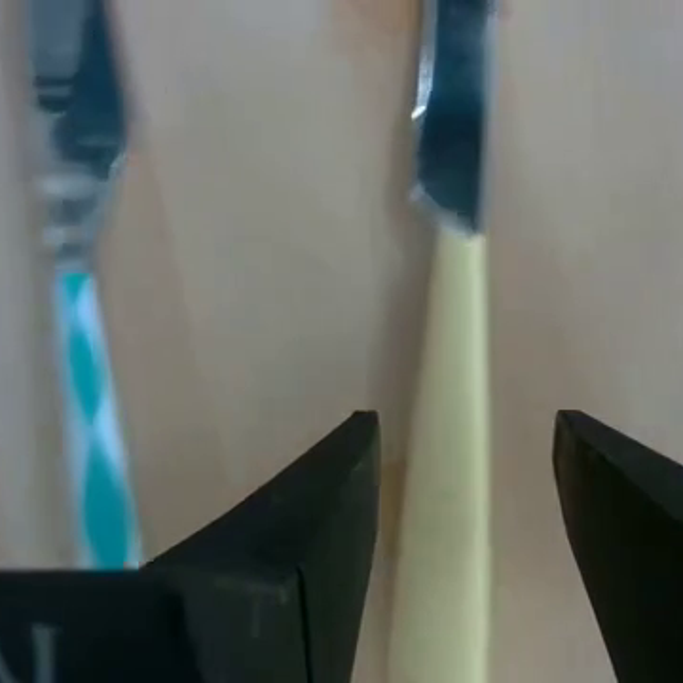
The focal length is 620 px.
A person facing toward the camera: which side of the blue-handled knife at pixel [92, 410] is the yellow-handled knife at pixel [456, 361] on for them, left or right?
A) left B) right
A
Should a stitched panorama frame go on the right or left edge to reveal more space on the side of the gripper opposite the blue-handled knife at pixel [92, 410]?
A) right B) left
A
